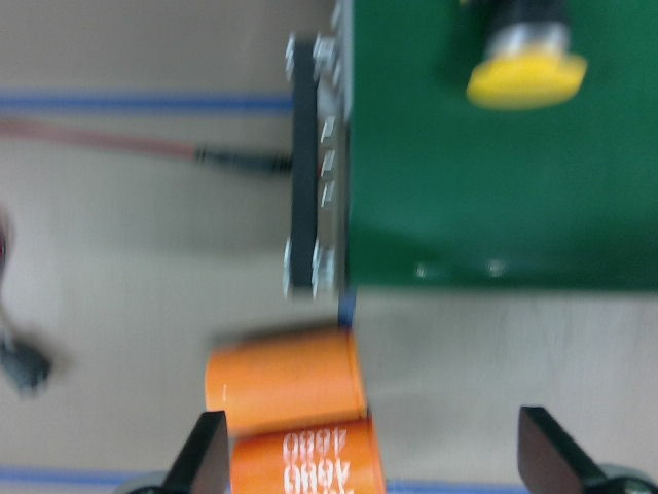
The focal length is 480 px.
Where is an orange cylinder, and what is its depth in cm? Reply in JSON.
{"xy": [291, 381], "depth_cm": 25.0}
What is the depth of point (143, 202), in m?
0.28
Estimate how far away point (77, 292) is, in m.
0.28
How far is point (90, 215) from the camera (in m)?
0.28
